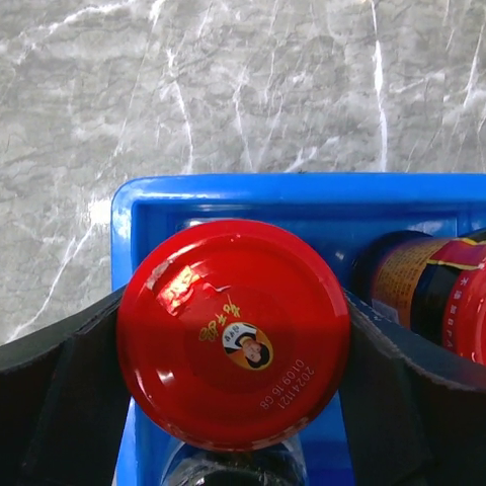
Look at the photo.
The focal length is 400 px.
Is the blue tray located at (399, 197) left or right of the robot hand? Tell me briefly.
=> The lateral correction needed for the blue tray located at (399, 197) is to the right.
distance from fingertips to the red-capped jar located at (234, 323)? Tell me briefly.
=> Right now, the red-capped jar located at (234, 323) is 4.3 centimeters from the gripper tips.
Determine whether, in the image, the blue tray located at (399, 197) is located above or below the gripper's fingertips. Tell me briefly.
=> In the image, the blue tray located at (399, 197) is above the gripper's fingertips.
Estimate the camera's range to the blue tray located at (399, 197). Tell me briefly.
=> Measured from the camera, the blue tray located at (399, 197) is 16.8 centimeters away.
